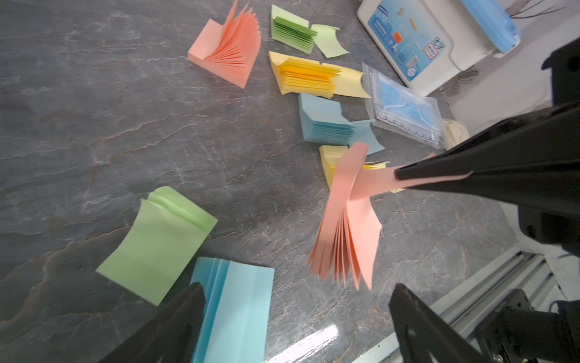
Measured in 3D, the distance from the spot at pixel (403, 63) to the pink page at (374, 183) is 0.509 metres.
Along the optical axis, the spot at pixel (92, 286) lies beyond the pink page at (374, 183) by 0.027 metres.
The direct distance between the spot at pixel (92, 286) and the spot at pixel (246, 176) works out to 0.153 metres.
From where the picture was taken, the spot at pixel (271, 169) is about 0.258 metres away.
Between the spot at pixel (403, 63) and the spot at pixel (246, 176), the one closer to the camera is the spot at pixel (246, 176).
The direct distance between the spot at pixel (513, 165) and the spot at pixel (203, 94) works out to 0.283 metres.
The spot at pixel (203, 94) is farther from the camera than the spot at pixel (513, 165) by 0.160 metres.
